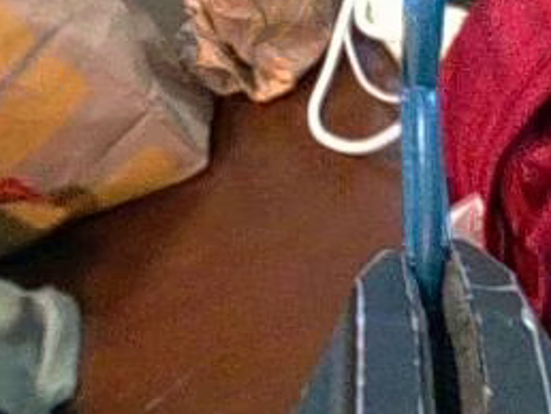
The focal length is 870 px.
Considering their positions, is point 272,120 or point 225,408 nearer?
point 225,408

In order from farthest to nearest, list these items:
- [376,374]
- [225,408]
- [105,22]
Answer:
[105,22] → [225,408] → [376,374]

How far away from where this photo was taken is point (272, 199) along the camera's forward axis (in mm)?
505

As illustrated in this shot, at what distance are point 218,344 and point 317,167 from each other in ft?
0.41

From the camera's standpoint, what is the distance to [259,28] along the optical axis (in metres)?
0.58

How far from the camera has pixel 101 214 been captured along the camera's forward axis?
0.59 metres

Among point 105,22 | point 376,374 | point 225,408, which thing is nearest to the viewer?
point 376,374

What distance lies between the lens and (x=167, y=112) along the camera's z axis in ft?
1.84

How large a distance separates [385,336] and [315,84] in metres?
0.50

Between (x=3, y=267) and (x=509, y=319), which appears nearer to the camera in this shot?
(x=509, y=319)

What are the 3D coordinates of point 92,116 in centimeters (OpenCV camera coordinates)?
(-10.8, -5.5, 53.8)

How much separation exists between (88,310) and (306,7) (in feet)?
0.77

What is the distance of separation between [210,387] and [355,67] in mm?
229

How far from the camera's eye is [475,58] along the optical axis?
336mm

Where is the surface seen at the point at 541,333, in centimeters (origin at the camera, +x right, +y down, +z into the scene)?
(2.6, 1.2, 8.4)

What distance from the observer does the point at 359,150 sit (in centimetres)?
48.9

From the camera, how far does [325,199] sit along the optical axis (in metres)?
0.48

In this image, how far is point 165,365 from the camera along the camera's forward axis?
44.6cm

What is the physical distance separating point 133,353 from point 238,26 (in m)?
0.23

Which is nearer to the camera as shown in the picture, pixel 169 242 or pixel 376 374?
pixel 376 374

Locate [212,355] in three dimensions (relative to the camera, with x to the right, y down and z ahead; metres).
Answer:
(-0.029, 0.070, 0.433)

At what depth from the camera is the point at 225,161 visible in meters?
0.57
